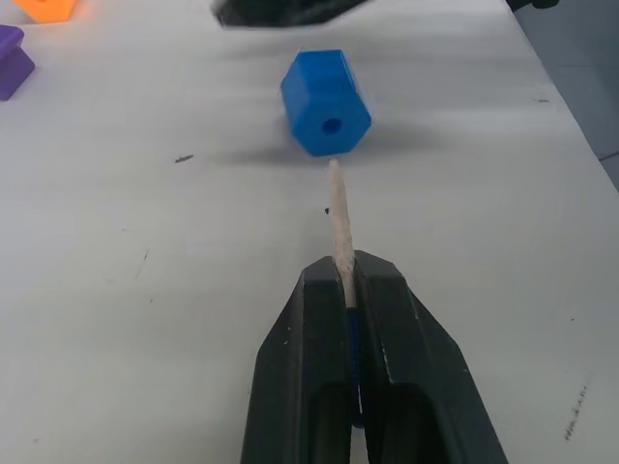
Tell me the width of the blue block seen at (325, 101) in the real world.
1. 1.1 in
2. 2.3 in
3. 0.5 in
1.
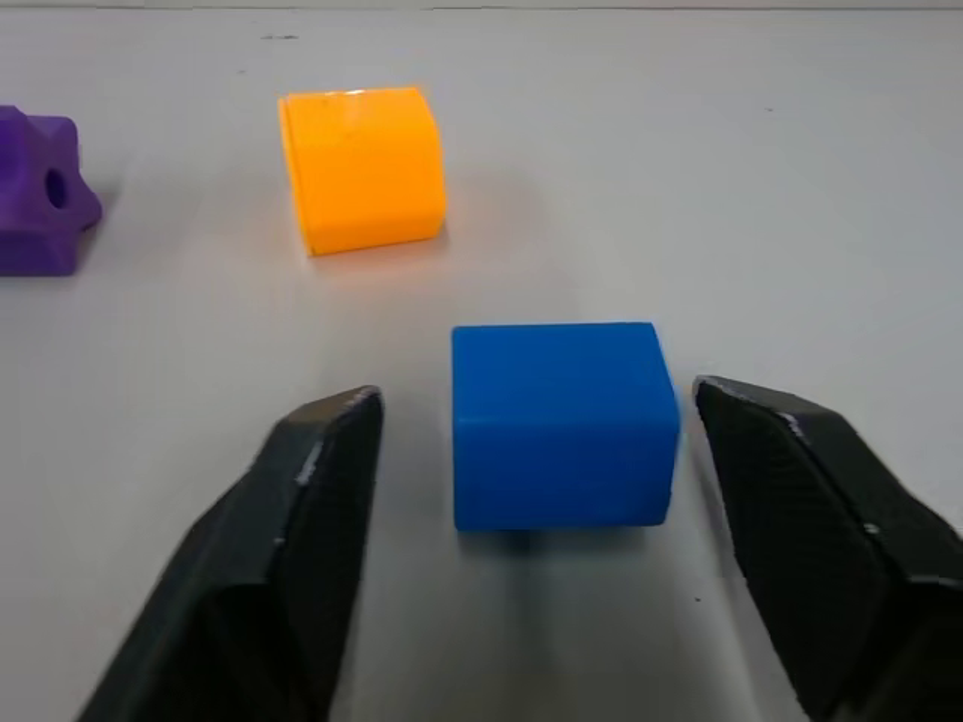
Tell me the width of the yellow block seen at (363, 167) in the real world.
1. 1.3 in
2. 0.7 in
1.
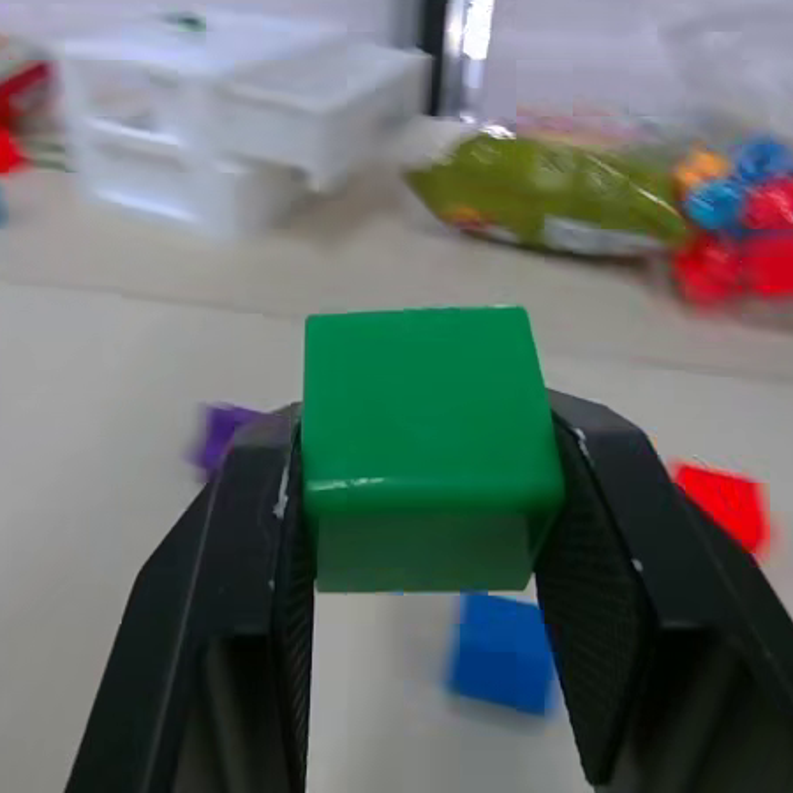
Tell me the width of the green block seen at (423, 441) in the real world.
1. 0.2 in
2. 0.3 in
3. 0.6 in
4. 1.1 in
4.
